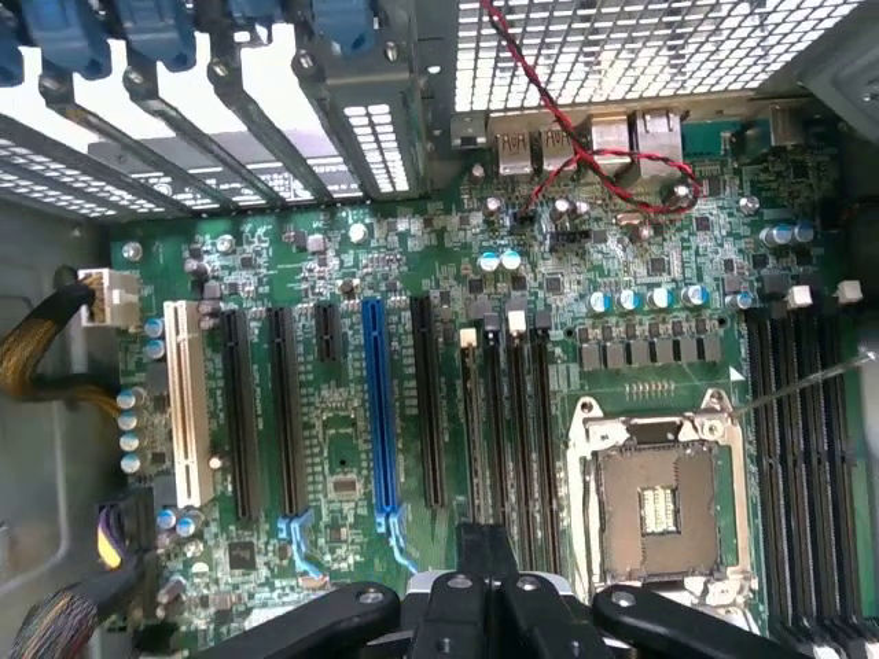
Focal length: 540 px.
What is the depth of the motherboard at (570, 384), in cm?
23.3
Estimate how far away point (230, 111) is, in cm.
14.0
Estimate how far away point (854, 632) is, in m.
0.225
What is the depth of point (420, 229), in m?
0.238
